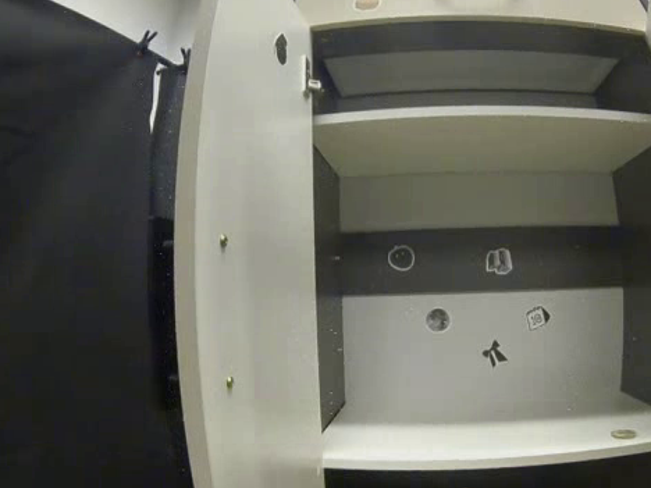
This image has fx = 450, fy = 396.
Question: Compute the depth of the cabinet at 497,216 in camera coordinates. Answer in mm. A rough figure will do.
Answer: 705

Question: Compute the depth of the spot at 98,483 in camera coordinates. Answer in mm. A rough figure will do.
Answer: 763

Question: Compute the depth of the spot at 628,98 in camera coordinates. Answer in mm. A rough figure will do.
Answer: 533

Question: Compute the depth of the spot at 621,213 in camera coordinates. Answer in mm. A rough figure will do.
Answer: 637

Question: Compute the depth of the spot at 615,92 in camera coordinates. Answer in mm. A rough figure will do.
Answer: 571

Question: Compute the depth of the spot at 523,440 in camera coordinates. Answer in mm. A rough figure will do.
Answer: 476

Question: Give me the range from the camera to the spot at 648,239. Answer in mm. A rough figure will do.
Answer: 542

